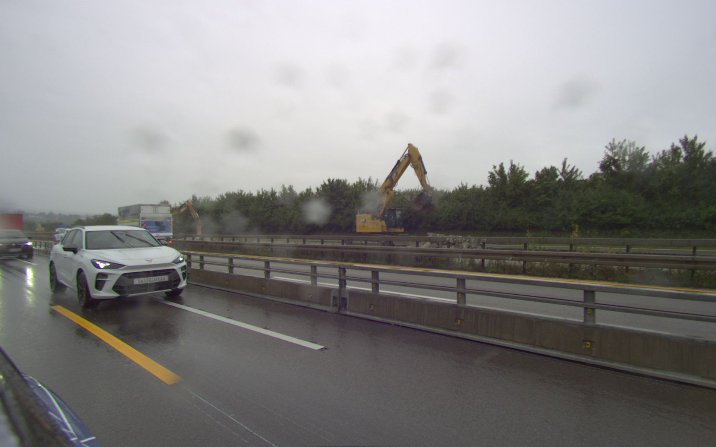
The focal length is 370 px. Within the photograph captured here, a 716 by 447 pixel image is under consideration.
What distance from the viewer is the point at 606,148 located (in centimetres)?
3264

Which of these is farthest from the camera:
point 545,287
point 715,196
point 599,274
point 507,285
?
point 715,196

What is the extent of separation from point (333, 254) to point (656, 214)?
27.6 meters

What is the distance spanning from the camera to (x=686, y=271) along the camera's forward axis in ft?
30.5

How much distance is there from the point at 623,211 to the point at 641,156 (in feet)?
14.9

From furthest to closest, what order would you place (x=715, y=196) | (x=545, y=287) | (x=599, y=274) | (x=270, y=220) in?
(x=270, y=220) → (x=715, y=196) → (x=599, y=274) → (x=545, y=287)

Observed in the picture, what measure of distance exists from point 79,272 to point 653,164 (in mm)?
37702

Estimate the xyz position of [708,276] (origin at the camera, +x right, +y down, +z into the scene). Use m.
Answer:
(8.57, 1.27, 8.96)

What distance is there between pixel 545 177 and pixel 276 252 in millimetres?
27550

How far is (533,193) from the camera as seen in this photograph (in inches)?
1424

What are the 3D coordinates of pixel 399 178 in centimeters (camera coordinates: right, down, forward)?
(400, -361, 3124)

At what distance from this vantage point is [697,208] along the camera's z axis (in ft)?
91.8

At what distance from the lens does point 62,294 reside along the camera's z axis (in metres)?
8.37

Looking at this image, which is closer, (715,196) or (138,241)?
(138,241)

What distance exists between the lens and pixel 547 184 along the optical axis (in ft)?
114

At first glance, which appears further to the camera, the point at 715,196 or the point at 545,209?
the point at 545,209

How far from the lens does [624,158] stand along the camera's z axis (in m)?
32.4

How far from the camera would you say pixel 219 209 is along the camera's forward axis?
70399 millimetres

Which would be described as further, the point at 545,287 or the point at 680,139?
the point at 680,139

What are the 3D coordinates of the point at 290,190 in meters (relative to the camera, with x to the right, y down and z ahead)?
(-10.17, -5.14, 61.43)

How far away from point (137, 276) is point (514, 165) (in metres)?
37.1

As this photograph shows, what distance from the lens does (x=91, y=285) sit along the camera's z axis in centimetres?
736

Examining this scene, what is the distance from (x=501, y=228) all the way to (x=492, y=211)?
6.44 ft
